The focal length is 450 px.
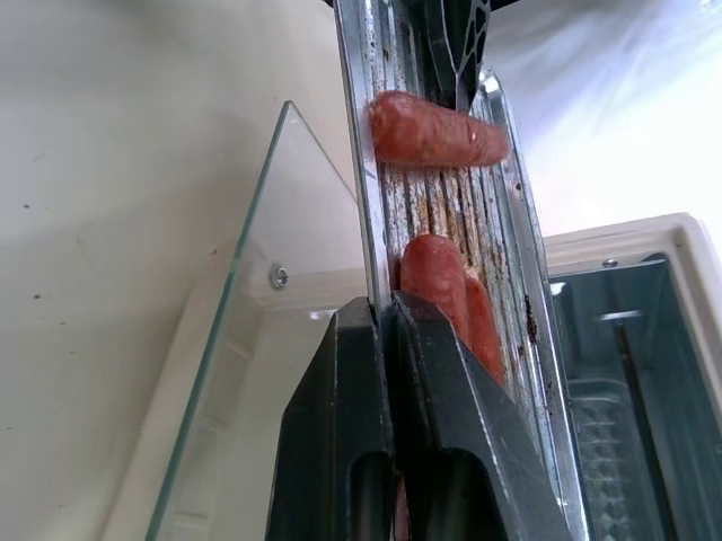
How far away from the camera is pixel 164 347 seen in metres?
0.16

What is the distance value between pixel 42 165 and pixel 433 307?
0.443 ft

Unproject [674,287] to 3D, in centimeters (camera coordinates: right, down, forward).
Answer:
(15.4, 0.9, 21.4)

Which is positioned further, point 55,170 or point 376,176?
point 55,170

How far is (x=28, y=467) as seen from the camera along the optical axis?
0.12 m

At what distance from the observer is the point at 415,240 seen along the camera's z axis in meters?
0.11

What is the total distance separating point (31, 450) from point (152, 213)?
89 mm

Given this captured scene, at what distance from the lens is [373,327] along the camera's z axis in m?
0.08

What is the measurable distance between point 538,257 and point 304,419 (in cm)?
15.3

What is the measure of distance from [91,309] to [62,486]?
0.172ft

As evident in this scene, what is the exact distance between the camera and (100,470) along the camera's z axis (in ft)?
0.44

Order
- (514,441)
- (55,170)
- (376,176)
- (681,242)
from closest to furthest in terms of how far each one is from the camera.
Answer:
1. (514,441)
2. (376,176)
3. (55,170)
4. (681,242)

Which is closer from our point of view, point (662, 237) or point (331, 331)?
point (331, 331)

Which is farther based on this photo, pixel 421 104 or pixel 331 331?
pixel 421 104

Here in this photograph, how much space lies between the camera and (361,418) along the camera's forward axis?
0.198 feet

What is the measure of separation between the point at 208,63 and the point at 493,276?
0.17 metres

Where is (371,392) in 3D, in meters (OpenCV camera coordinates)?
(0.002, 0.018, 0.064)

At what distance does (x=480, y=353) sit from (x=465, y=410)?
59 mm

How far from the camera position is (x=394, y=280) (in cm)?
10.6

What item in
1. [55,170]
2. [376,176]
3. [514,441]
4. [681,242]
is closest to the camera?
[514,441]

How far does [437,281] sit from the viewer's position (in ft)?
0.34

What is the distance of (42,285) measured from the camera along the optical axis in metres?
0.13

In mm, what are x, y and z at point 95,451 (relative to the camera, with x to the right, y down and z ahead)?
(-79, 56, 135)
